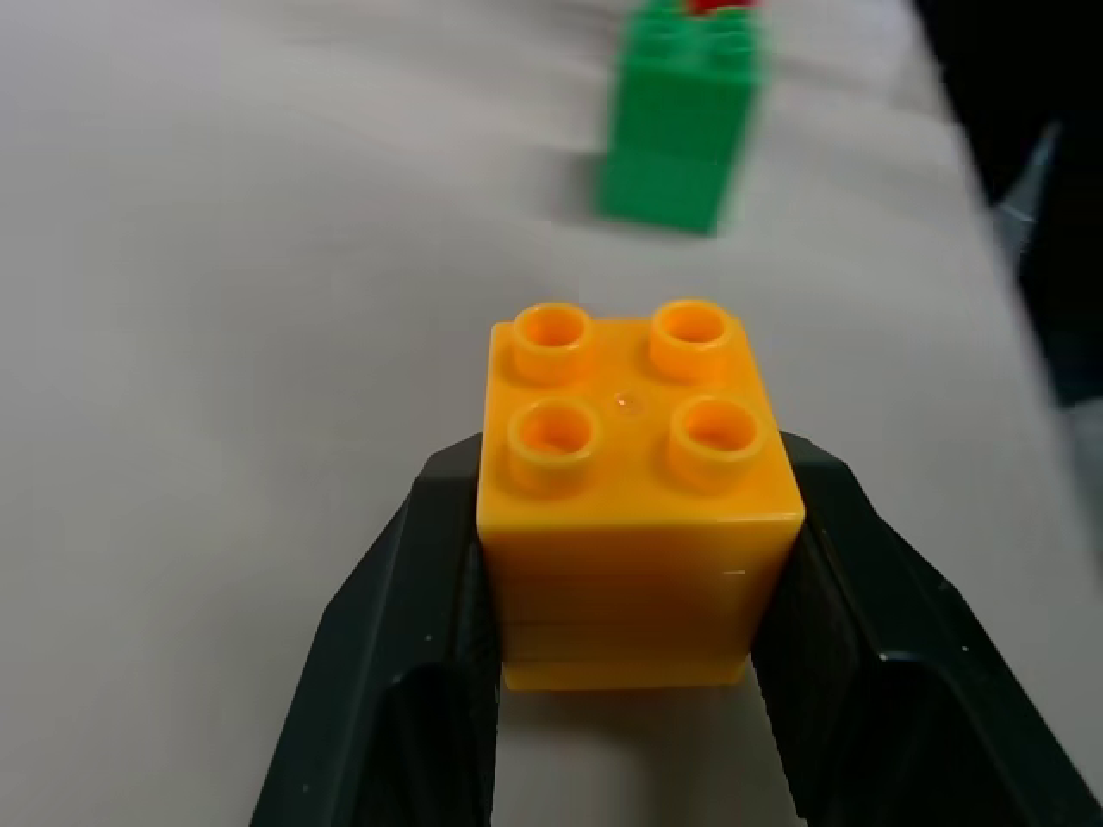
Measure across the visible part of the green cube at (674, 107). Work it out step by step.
Physical span ~ 2.8 cm
Edge pixels: (613, 94), (749, 124)
Span in the image = sqrt((749 - 613)**2 + (124 - 94)**2) = 139 px
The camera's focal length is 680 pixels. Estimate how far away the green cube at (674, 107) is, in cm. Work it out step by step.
Distance = focal length * physical span / span in the image = 680 * 2.8 / 139 = 13.7 cm
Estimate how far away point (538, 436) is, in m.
0.071
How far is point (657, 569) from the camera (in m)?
0.070
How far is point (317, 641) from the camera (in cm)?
6.2
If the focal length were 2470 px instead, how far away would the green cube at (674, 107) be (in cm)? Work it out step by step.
Distance = focal length * physical span / span in the image = 2470 * 2.8 / 139 = 49.8 cm
